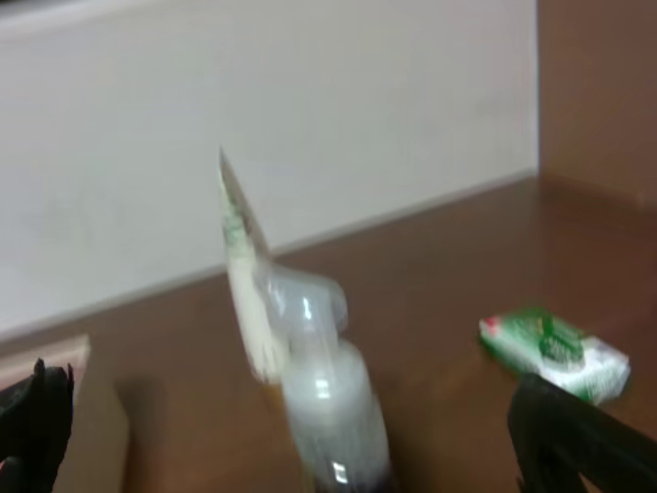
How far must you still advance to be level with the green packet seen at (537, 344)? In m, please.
0.200 meters.
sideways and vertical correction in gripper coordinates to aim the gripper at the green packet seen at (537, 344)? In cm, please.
Right by 18.5 centimeters and down by 13.5 centimeters.
